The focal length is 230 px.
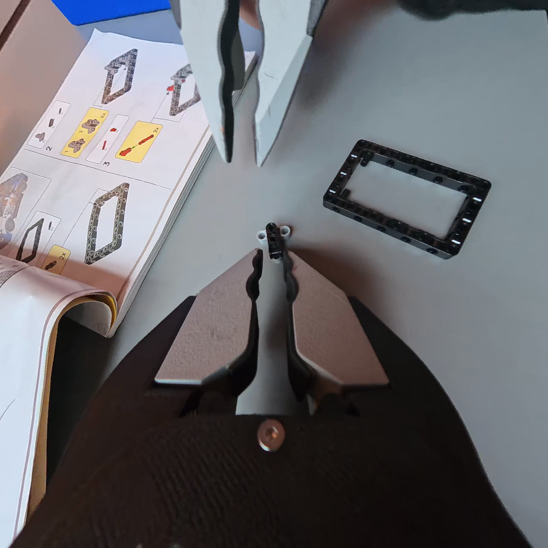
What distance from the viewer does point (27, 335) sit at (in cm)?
12.7

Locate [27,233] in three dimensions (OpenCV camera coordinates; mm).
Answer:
(-210, -35, 196)

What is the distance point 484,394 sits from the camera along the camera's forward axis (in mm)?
121

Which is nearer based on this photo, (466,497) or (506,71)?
(466,497)

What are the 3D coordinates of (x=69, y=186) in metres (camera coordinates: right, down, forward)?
(-0.180, -0.077, 0.203)

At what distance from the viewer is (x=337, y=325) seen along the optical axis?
0.082 metres

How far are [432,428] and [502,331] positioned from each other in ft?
0.378

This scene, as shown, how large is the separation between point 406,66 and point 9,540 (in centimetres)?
39.6

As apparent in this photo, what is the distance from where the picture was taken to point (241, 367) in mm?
70

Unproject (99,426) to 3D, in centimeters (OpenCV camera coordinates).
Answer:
(-4.1, 3.6, 5.5)

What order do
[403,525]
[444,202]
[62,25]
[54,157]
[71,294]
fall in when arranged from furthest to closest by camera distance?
[62,25], [54,157], [444,202], [71,294], [403,525]

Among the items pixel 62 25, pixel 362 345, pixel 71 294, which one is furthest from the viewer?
pixel 62 25

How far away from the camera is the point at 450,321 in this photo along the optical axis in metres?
0.133

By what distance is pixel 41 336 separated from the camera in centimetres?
12.1

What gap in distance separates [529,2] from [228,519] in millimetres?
348

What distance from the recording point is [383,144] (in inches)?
6.69

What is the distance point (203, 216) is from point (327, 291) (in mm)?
124

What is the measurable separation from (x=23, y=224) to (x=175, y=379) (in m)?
0.243

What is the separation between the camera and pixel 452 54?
18.0 centimetres

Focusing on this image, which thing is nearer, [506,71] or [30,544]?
[30,544]

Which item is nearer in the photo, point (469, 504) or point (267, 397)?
point (469, 504)

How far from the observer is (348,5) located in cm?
21.2

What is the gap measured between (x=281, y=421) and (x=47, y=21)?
0.521 meters
